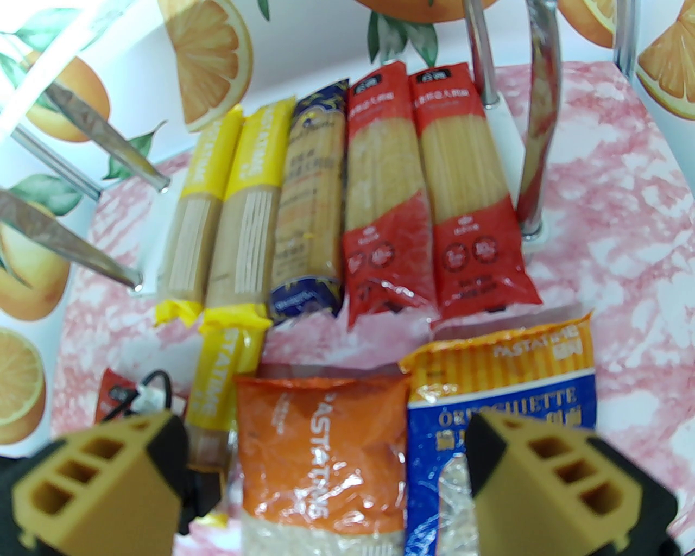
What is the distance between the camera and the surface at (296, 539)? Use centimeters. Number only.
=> 26
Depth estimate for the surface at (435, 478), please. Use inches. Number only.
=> 10
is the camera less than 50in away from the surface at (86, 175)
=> Yes
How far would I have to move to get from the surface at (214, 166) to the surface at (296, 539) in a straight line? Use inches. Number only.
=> 16
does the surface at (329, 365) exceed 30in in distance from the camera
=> No
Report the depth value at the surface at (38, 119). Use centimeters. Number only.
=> 55
